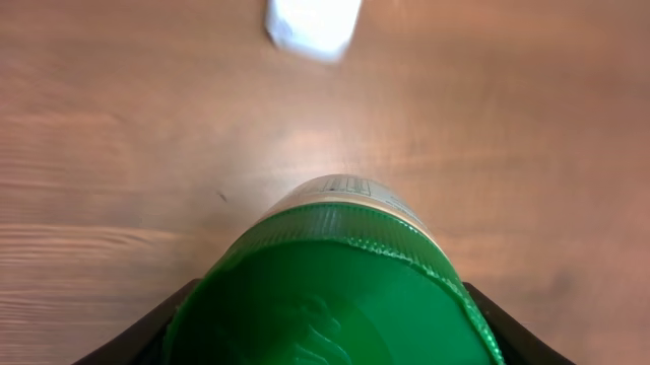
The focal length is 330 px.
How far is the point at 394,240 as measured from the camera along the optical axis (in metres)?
0.07

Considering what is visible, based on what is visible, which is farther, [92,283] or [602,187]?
[602,187]

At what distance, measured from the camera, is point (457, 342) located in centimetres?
6.1

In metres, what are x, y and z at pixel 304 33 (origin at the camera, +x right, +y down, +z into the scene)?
(-0.026, -0.174, 0.382)

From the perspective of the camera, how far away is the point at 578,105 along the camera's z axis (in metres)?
0.54

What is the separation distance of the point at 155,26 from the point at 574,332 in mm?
711

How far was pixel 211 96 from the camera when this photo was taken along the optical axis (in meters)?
0.39

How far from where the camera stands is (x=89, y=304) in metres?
0.34

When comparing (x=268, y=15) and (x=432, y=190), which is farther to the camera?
(x=432, y=190)

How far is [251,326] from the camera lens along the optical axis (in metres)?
0.06

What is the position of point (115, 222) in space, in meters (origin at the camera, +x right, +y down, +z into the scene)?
(-0.229, 0.042, 0.354)

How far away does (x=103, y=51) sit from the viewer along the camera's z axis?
1.207ft

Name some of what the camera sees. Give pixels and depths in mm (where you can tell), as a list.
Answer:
- label [344, 190]
- green-capped bottle [335, 268]: 59 mm

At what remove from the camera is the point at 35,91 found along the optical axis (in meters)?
0.35

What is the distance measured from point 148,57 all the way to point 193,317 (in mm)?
404

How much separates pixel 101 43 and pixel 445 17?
1.495 feet

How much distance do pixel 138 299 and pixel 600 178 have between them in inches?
27.06

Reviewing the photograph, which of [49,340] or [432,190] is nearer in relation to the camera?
[49,340]
